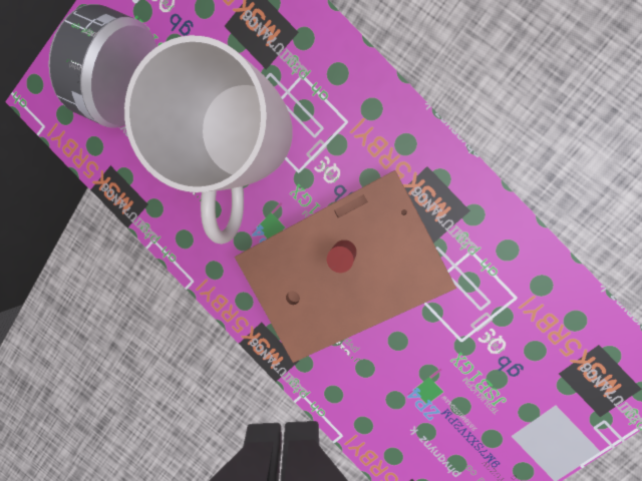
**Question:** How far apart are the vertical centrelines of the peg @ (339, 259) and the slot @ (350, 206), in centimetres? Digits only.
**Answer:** 4

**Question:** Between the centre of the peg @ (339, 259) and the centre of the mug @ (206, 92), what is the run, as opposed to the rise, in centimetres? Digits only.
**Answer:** 13

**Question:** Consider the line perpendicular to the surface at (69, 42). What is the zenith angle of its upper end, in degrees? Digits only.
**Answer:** 9

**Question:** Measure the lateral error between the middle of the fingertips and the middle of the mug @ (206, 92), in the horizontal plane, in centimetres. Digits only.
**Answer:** 15

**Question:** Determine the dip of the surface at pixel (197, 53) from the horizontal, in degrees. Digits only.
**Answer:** 89

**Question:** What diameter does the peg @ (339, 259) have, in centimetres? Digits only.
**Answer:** 2

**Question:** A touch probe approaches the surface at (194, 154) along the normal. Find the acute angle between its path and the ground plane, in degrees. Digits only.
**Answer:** 6

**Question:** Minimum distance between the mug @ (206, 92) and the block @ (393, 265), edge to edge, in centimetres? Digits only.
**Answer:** 2

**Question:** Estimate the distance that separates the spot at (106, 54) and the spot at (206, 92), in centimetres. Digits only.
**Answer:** 7

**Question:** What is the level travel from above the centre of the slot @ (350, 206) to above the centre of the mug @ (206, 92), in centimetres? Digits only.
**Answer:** 11

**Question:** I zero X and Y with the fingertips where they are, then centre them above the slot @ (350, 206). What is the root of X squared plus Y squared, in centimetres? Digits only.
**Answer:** 5

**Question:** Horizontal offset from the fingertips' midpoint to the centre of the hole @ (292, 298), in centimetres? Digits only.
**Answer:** 6

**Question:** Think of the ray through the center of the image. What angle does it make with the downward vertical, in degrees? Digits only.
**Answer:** 13

